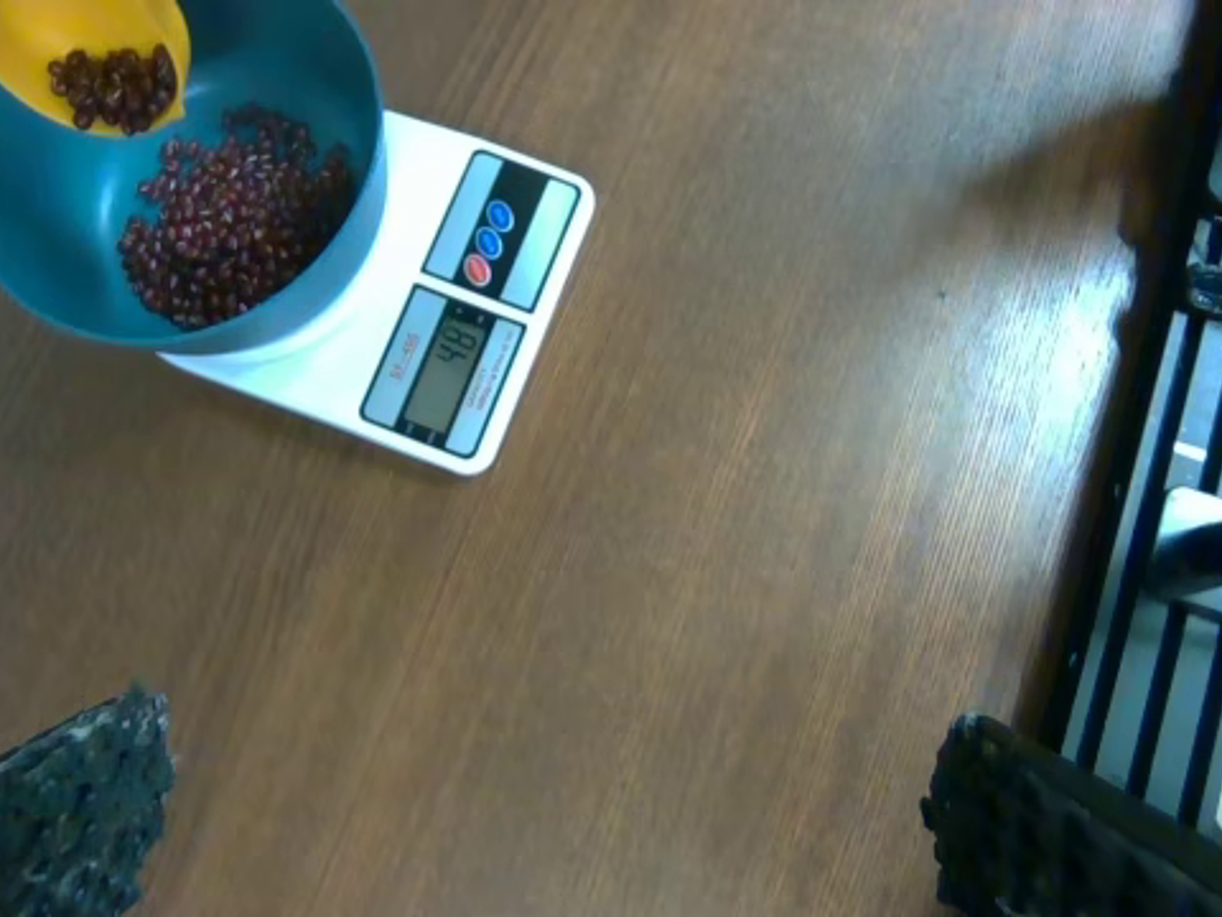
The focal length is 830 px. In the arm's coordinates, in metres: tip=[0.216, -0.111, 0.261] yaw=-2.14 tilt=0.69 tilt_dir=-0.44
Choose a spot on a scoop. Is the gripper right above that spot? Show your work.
Scoop: pixel (31, 39)
Spot straight below the gripper: (624, 678)
Offset right in the picture ≈ -0.194 m
Offset up in the picture ≈ 0.209 m
Picture right, in the arm's axes = (cos(yaw), sin(yaw)) = (cos(-2.14), sin(-2.14)) = (-0.539, -0.842)
Picture up, in the arm's axes = (-sin(yaw), cos(yaw)) = (0.842, -0.539)
Move = offset right * picture right + offset up * picture up = -0.194 * (-0.539, -0.842) + 0.209 * (0.842, -0.539) = (0.281, 0.051) m
Goal = tip + move = (0.216, -0.111) + (0.281, 0.051) = (0.497, -0.060) m
Length of the move = sqrt(0.281^2 + 0.051^2) = 0.286 m
Lined up (within 0.02 m)? 0.286 >= 0.02, so no
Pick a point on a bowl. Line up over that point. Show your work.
Bowl: pixel (31, 255)
Spot straight below the gripper: (624, 678)
Offset right in the picture ≈ -0.235 m
Offset up in the picture ≈ 0.163 m
Picture right, in the arm's axes = (cos(yaw), sin(yaw)) = (cos(-2.14), sin(-2.14)) = (-0.539, -0.842)
Picture up, in the arm's axes = (-sin(yaw), cos(yaw)) = (0.842, -0.539)
Move = offset right * picture right + offset up * picture up = -0.235 * (-0.539, -0.842) + 0.163 * (0.842, -0.539) = (0.264, 0.110) m
Goal = tip + move = (0.216, -0.111) + (0.264, 0.110) = (0.480, -0.001) m
Length of the move = sqrt(0.264^2 + 0.110^2) = 0.286 m
Lined up to begin with (within 0.02 m)? 0.286 >= 0.02, so no
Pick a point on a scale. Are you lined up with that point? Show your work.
Scale: pixel (474, 334)
Spot straight below the gripper: (624, 678)
Offset right in the picture ≈ -0.067 m
Offset up in the picture ≈ 0.152 m
Picture right, in the arm's axes = (cos(yaw), sin(yaw)) = (cos(-2.14), sin(-2.14)) = (-0.539, -0.842)
Picture up, in the arm's axes = (-sin(yaw), cos(yaw)) = (0.842, -0.539)
Move = offset right * picture right + offset up * picture up = -0.067 * (-0.539, -0.842) + 0.152 * (0.842, -0.539) = (0.164, -0.026) m
Goal = tip + move = (0.216, -0.111) + (0.164, -0.026) = (0.380, -0.137) m
Length of the move = sqrt(0.164^2 + (-0.026)^2) = 0.166 m
Lined up (within 0.02 m)? 0.166 >= 0.02, so no
